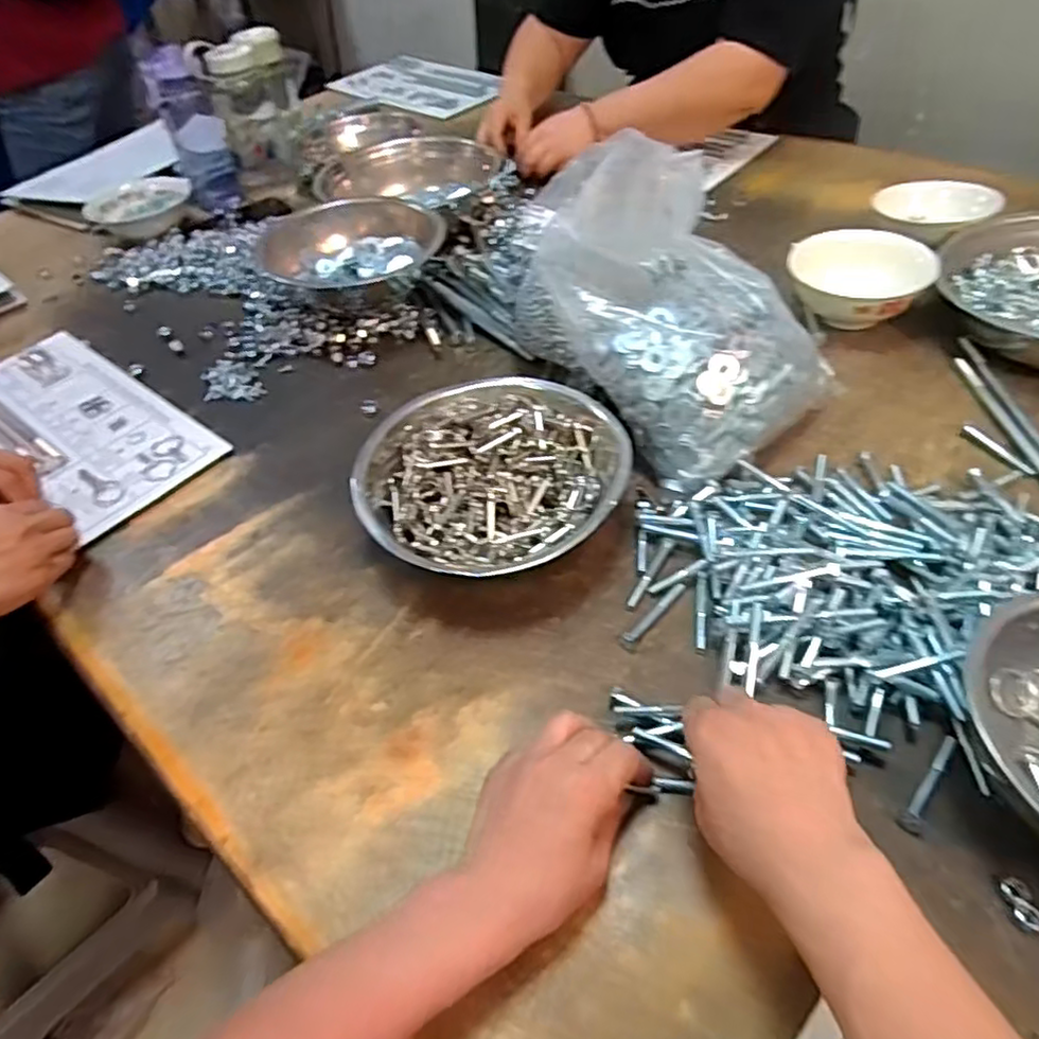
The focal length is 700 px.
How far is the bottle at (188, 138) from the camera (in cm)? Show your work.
Edge pixels: (157, 47), (231, 211)
Physical size ≈ 27.3 cm
Apparent size = √((231 - 157)² + (211 - 47)²) = 180 px
Depth = focal length · physical size / apparent size = 700 · 27.3 / 180 = 106.2 cm
